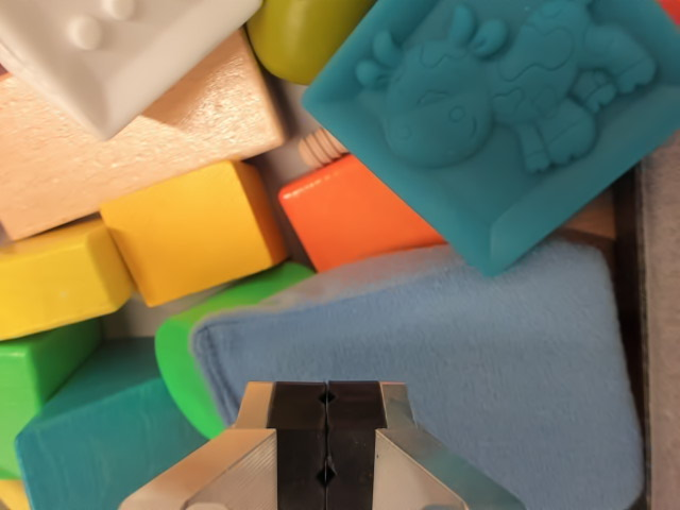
Please report the distance between the lens and the spot at pixel <427, 341>. Roughly is fine. Write numbers in words.
Answer:
Twelve centimetres
How far back from the lens is the spot at pixel <611, 198>? Roughly is fine. Write numbers in words.
Answer:
Thirteen centimetres
Tell me the distance from the viewpoint to the spot at pixel <572, 196>. Roughly is fine. Write numbers in words.
Answer:
Ten centimetres
